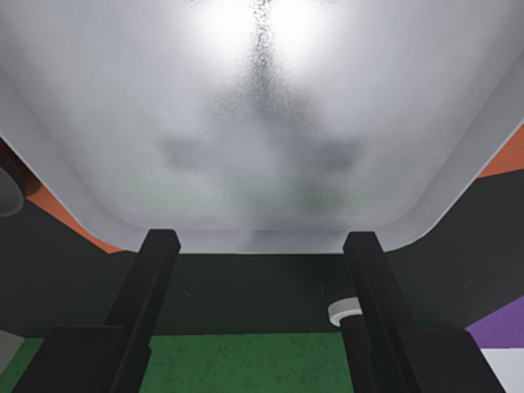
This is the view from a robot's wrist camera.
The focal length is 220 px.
<question>Horizontally speaking, is pixel (508, 262) right of the tool tip?</question>
<answer>Yep.</answer>
<question>Is pixel (506, 92) on the left or right of the gripper as seen in the photo?</question>
<answer>Right.</answer>
<question>How far in front of the tool tip does the tray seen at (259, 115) sit along the tool axis, ignoring sideways offset? No need to be exact.</question>
<answer>8 cm.</answer>
<question>pixel (259, 313) less than 16 cm from the end effector fingertips</question>
<answer>Nope.</answer>
